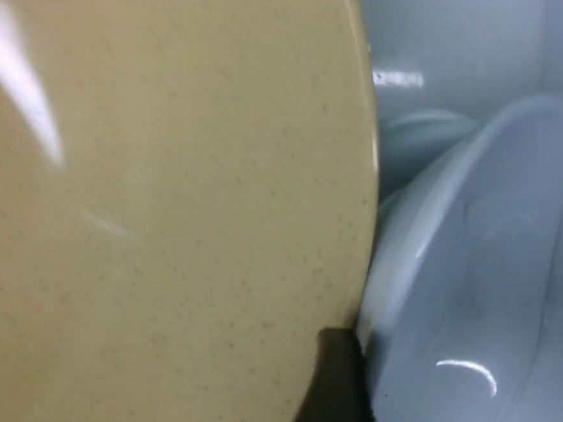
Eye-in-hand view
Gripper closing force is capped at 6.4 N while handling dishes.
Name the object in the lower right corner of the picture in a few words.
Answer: a pale bluish-white bowl
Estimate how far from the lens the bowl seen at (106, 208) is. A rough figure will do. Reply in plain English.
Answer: Seen from the camera, the bowl seen at (106, 208) lies at a depth of 170 mm.
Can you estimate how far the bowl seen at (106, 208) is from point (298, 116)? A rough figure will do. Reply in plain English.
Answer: The vector from point (298, 116) to the bowl seen at (106, 208) has a length of 67 mm.
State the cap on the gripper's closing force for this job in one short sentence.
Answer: The gripper's closing force is capped at 6.4 N.
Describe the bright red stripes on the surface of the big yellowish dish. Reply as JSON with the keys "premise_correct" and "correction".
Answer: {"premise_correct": false, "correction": "The yellowish dish has no red stripes; its surface has small dark speckles."}
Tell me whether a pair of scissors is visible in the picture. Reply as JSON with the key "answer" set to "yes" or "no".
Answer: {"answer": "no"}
